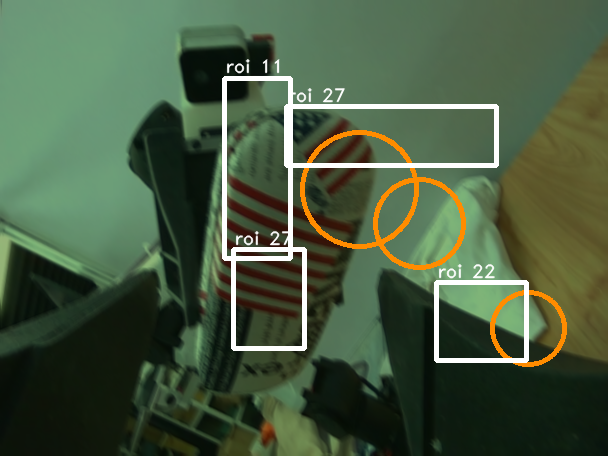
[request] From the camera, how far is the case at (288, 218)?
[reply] Roughly 6.0 inches.
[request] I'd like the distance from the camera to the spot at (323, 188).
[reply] Maybe 6.0 inches.
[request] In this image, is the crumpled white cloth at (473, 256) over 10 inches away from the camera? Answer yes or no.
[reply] Yes.
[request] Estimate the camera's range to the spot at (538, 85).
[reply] Close to 26.2 inches.
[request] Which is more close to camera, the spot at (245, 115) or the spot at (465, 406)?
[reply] Looks like the spot at (465, 406).
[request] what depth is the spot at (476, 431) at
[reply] Approximately 3.0 inches.
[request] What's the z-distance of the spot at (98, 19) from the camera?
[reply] The spot at (98, 19) sits about 27.8 inches away.
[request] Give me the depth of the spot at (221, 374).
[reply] Approximately 7.7 inches.
